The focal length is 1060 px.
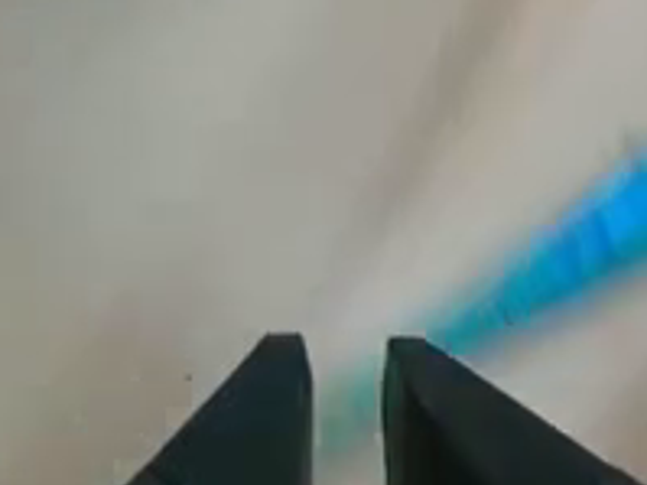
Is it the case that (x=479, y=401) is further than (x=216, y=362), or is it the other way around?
(x=216, y=362)

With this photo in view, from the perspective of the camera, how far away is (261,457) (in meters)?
0.077

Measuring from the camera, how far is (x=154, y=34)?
0.181 metres

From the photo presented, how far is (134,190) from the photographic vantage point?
0.178 metres

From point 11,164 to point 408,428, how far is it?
0.338 feet

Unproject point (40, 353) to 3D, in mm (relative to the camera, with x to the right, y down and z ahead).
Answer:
(-47, 18, 173)

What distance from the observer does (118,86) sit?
179mm

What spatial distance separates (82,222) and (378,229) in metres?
0.052

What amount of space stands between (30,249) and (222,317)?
3.4 centimetres

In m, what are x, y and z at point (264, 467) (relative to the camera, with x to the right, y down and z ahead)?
(-0.004, 0.016, 0.076)

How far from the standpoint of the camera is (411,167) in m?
0.189

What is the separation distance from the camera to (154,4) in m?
0.181

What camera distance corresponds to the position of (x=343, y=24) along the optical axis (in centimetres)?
18.8

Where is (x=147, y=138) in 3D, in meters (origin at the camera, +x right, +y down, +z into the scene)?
(-0.030, -0.018, 0.179)

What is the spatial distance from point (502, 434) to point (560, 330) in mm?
114

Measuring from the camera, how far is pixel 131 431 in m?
0.176

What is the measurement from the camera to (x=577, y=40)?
7.80 inches

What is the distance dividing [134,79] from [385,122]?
0.147 ft

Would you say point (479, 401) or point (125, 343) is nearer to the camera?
point (479, 401)

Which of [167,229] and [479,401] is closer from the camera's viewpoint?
[479,401]

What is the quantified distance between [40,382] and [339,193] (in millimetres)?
60
